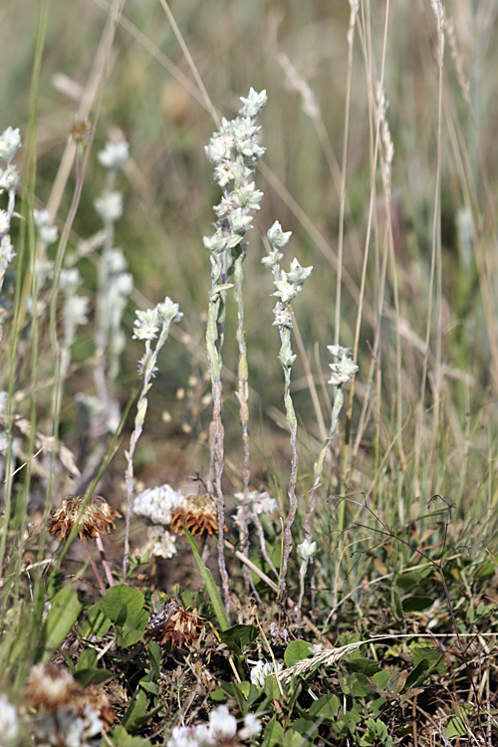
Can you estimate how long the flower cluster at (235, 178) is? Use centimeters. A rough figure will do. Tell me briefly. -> Roughly 5 cm at its longest.
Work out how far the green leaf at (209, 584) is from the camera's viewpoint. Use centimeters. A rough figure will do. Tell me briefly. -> Depth: 28 cm.
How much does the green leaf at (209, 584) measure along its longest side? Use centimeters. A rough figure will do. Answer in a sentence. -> I'd guess 3 cm.
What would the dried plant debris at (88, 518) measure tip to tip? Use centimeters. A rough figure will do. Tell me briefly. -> Around 2 cm, longest side.
